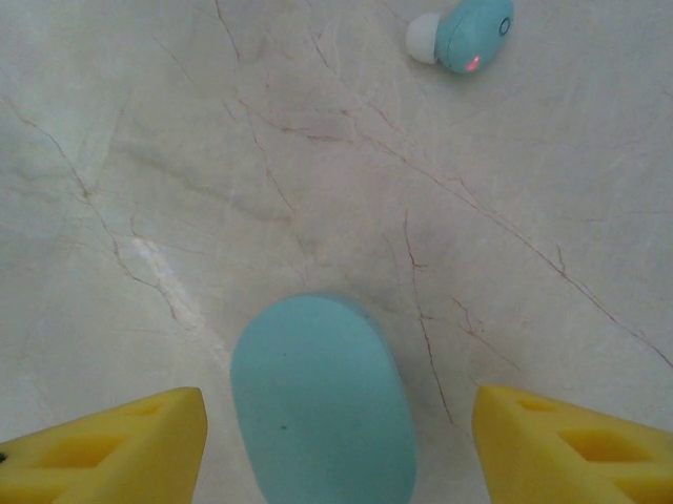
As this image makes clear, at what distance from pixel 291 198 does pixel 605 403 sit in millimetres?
103

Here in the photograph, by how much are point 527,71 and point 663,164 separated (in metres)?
0.043

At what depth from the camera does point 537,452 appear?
0.213 feet

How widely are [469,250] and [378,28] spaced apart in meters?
0.070

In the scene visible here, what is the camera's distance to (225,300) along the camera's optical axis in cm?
12.7

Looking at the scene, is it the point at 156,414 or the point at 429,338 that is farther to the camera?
the point at 429,338

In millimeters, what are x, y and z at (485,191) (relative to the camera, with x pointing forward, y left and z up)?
(115, -43, 17)

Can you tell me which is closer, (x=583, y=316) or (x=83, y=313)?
(x=583, y=316)

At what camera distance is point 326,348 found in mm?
94

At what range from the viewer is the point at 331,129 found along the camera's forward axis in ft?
0.403

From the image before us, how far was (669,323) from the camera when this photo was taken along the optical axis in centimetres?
10.7

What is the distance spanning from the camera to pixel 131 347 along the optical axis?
0.132 meters

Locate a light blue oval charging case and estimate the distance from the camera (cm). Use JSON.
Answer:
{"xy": [321, 403], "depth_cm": 9.3}

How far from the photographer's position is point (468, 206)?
116 mm

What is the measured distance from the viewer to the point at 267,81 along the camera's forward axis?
12.7 centimetres

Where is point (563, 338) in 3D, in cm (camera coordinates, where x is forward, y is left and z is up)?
(11.1, -6.3, -2.3)

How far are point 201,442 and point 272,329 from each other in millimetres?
29

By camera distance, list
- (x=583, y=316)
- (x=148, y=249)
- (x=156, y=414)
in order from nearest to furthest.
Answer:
1. (x=156, y=414)
2. (x=583, y=316)
3. (x=148, y=249)
